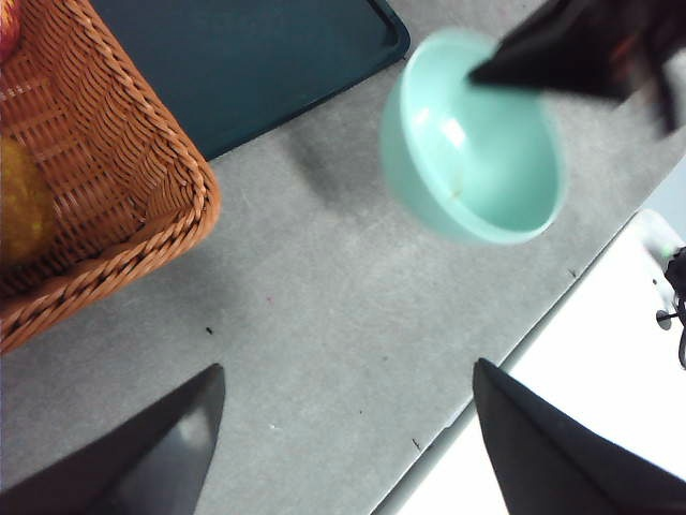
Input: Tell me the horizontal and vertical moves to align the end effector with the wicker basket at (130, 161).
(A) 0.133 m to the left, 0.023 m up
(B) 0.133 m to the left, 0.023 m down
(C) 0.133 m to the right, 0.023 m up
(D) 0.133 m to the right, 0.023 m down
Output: A
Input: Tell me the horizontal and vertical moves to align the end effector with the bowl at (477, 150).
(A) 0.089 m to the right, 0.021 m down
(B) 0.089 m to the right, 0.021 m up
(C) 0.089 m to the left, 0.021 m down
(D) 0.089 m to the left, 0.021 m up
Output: B
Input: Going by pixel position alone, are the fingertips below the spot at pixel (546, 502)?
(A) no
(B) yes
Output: A
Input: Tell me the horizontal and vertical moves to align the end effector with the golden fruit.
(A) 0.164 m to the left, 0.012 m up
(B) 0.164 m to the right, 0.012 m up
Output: A
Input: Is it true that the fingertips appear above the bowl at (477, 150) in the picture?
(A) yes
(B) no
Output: B
